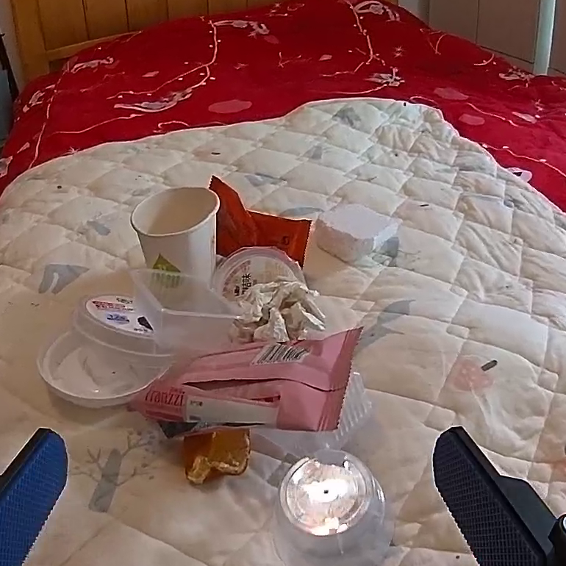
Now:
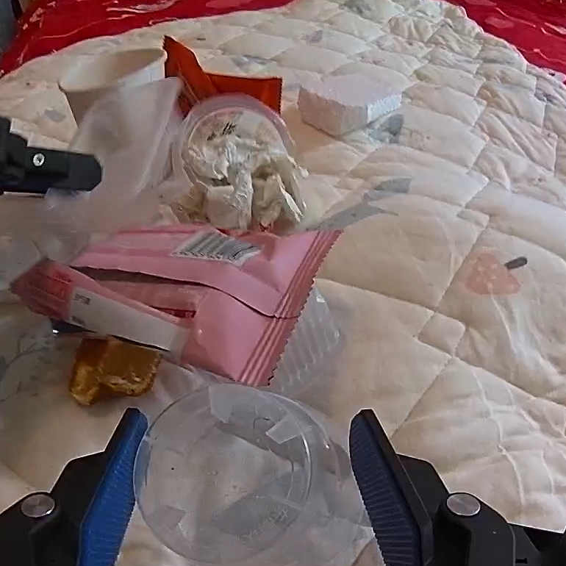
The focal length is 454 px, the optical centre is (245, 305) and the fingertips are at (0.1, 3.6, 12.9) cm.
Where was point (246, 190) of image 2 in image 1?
[279, 322]
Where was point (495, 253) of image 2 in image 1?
[473, 359]
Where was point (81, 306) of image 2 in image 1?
[196, 408]
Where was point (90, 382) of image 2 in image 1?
[203, 467]
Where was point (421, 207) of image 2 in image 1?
[419, 326]
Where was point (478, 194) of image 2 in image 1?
[460, 309]
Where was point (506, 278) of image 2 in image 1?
[482, 376]
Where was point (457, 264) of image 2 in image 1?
[447, 369]
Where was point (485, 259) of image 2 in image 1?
[467, 364]
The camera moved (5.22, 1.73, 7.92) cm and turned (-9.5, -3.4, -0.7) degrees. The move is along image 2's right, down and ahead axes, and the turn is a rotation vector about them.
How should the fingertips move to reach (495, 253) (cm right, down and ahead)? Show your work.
In image 1: (473, 359)
Lens distortion: too large to triangulate
Depth by eye ≈ 19.2 cm
Right of the camera ≈ 11.9 cm
Down from the camera ≈ -2.5 cm
From the fingertips = (right, down, depth) − fingertips = (11.9, -2.5, 19.2) − (0.1, 3.6, 12.9) = (11.8, -6.1, 6.3) cm
Would the fingertips close on that exact spot? no
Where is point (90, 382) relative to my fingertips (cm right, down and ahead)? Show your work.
In image 1: (203, 467)
Lens distortion: small
Without the rotation = (203, 467) rotated by (9.5, 3.4, 0.7) degrees = (230, 385)
Shift in x = 230 − 90 = 140 px
Pixels from centre = 230 − 245 = -15 px
Depth = (focal length × move right − pixels from centre × move ahead) / shift = (454 × 5.22 − (-15) × 7.92) / 140 = (2369.88 − (-118.8)) / 140 = 2488.68 / 140 = 17.8 cm
Right of the camera ≈ -6.4 cm
Down from the camera ≈ 3.2 cm
From the fingertips = (right, down, depth) − fingertips = (-6.4, 3.2, 17.8) − (0.1, 3.6, 12.9) = (-6.5, -0.4, 4.9) cm
Would the fingertips close on that exact spot? no
